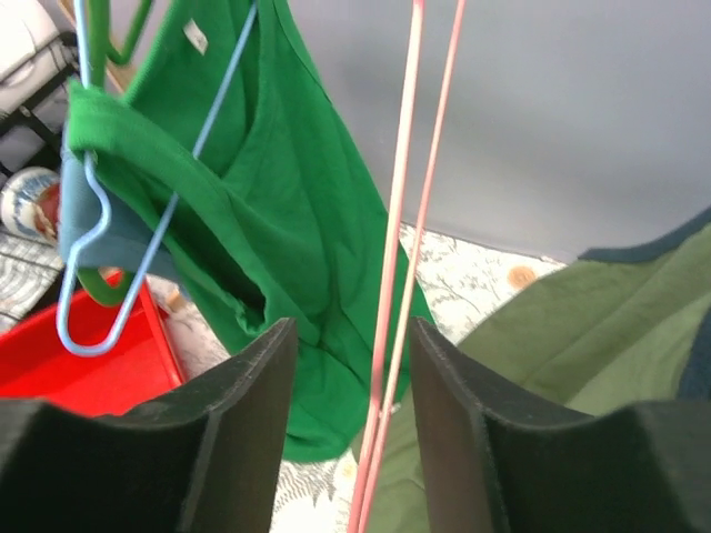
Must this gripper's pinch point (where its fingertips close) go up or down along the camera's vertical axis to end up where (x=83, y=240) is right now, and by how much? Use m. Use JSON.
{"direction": "up", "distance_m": 0.035}

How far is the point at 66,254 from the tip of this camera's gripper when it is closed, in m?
0.17

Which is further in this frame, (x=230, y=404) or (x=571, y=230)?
(x=571, y=230)

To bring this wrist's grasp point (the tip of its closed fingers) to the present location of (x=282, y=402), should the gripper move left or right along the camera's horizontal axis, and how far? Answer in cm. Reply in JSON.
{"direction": "left", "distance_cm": 1.9}

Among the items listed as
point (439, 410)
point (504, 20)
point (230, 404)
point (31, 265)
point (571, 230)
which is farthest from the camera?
point (31, 265)

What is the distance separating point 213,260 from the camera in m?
0.30

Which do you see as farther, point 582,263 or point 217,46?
point 582,263

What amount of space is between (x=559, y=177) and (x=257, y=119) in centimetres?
35.0

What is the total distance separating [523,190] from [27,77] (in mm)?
689

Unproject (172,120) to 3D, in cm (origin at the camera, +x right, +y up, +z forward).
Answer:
(-11.3, 9.3, 26.8)

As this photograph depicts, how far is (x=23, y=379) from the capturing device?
0.61 metres

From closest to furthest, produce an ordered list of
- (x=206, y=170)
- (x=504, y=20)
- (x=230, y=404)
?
(x=230, y=404), (x=206, y=170), (x=504, y=20)

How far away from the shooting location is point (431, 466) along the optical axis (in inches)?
4.19

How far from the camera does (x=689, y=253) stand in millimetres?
282

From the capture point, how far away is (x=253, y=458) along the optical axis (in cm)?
9.0

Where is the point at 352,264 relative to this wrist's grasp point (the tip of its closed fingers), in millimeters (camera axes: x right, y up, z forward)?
(-2, 27, 365)

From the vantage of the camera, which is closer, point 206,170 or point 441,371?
point 441,371

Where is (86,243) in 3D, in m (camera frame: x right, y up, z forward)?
(-0.136, 0.014, 0.218)

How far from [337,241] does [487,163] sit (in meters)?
0.21

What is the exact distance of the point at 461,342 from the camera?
0.47 m

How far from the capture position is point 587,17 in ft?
1.17

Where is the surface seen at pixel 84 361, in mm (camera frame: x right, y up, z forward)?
(-383, -127, 610)

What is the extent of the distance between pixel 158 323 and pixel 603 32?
554mm

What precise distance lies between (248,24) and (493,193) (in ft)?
1.21

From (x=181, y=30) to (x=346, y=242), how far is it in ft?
0.92

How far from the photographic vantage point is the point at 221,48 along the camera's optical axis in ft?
0.97

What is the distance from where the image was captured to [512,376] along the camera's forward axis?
1.427 ft
